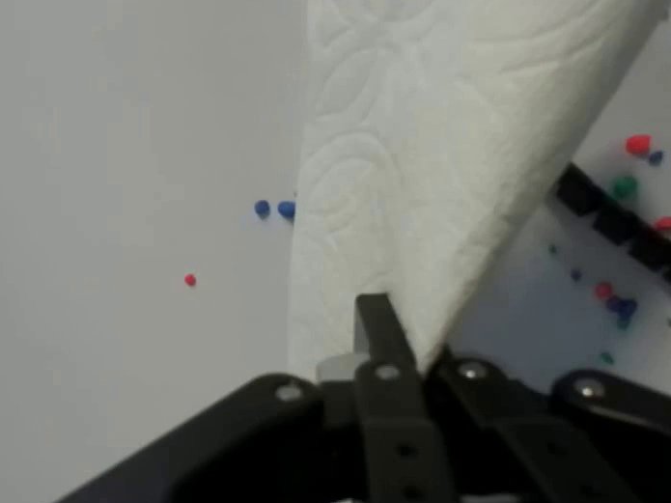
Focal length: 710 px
Input: What's the z-distance of pixel <247, 413> from the camera in inches? Number only.
Output: 4.5
Input: What's the depth to pixel <88, 211> in inches? Number only.
Output: 8.6
Input: I need to know which of pixel <154, 134> and pixel <395, 271> is farther from the camera.
Output: pixel <154, 134>
Input: Given 2 inches, is pixel <438, 439> nearer the camera than that? Write 1 for yes and 0 for no.
Output: 0
